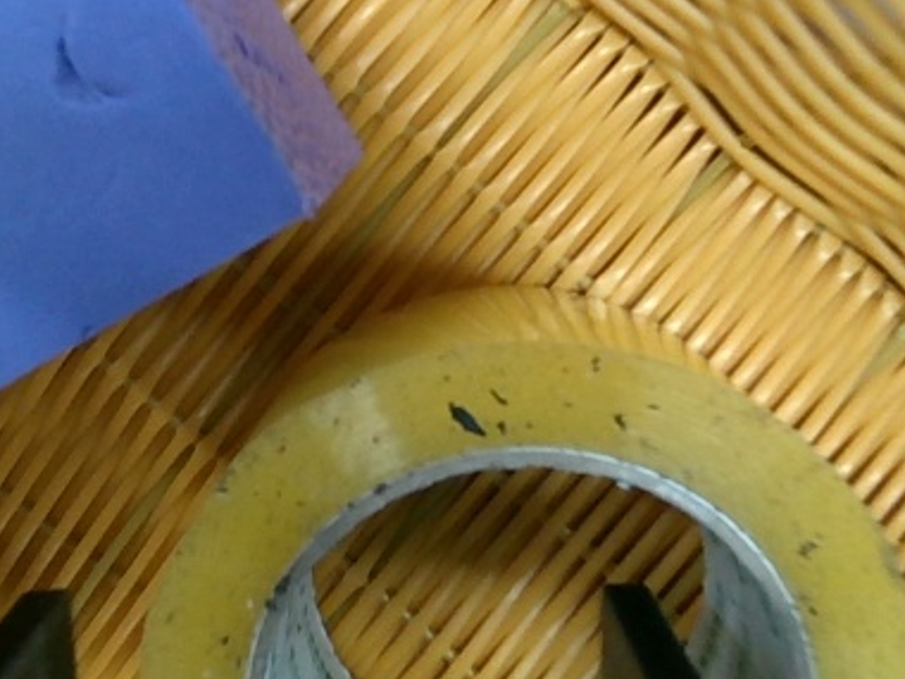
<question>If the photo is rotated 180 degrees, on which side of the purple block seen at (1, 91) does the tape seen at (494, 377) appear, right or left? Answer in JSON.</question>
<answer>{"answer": "left"}</answer>
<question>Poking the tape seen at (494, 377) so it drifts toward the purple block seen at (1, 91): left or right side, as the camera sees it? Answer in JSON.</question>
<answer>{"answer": "right"}</answer>
